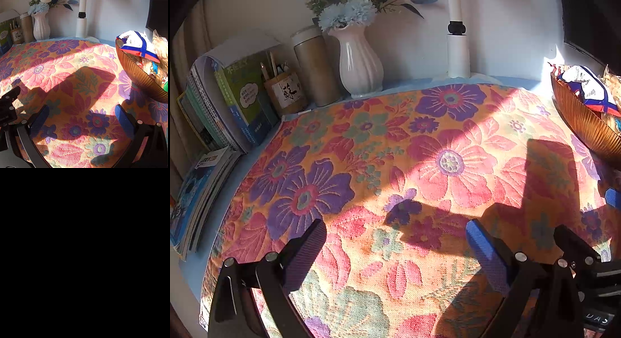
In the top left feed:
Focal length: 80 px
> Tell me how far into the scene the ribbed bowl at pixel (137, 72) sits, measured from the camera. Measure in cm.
The depth is 11.3 centimetres.
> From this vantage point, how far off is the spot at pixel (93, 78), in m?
0.181 metres or so.
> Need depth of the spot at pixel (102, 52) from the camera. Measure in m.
0.256 metres.
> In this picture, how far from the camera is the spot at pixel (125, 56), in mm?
Roughly 126 millimetres.
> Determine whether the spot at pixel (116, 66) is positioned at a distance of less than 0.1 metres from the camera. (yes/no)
No.
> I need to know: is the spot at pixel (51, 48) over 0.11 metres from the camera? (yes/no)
Yes.
